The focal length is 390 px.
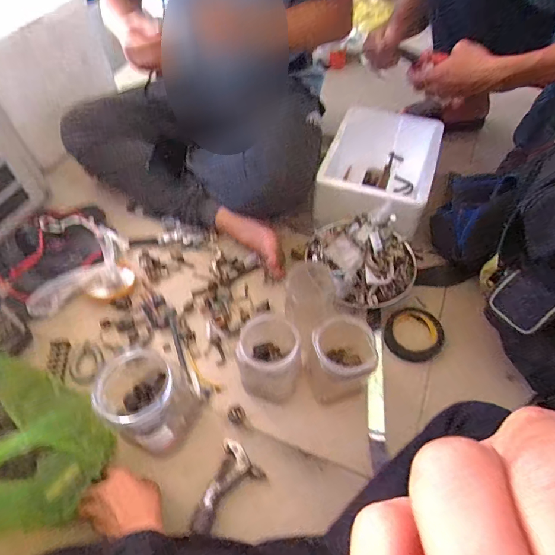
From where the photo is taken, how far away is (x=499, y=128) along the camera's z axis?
1062 mm

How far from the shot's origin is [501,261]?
0.681 meters

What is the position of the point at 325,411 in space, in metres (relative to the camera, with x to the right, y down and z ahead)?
(0.080, 0.226, 0.654)

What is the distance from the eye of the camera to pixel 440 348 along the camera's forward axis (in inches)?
27.80

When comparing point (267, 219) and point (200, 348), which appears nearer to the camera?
point (200, 348)

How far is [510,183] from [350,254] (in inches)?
12.60

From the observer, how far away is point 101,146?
87.4cm

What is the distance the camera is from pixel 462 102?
102.7 cm

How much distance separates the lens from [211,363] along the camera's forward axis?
71.6cm

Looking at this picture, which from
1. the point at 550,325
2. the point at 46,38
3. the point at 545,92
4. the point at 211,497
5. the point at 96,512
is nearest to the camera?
the point at 96,512

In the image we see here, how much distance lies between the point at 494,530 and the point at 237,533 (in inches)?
23.55

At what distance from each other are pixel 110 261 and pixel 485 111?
43.71 inches

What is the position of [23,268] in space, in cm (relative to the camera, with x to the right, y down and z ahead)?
(-51.5, -1.9, 78.7)

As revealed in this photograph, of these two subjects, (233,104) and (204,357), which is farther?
(233,104)

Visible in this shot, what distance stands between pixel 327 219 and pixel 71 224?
0.568 metres

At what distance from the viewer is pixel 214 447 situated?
0.642 m

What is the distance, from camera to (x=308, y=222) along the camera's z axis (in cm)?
90.0

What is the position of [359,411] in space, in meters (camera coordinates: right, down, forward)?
(0.139, 0.226, 0.656)

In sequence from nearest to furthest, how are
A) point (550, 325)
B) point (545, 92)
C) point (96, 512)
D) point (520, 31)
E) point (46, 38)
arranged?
1. point (96, 512)
2. point (550, 325)
3. point (520, 31)
4. point (545, 92)
5. point (46, 38)

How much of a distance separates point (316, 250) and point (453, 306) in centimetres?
28.8

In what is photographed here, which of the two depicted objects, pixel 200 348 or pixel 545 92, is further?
pixel 545 92

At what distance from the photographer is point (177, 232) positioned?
2.913 feet

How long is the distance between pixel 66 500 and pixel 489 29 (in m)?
1.233
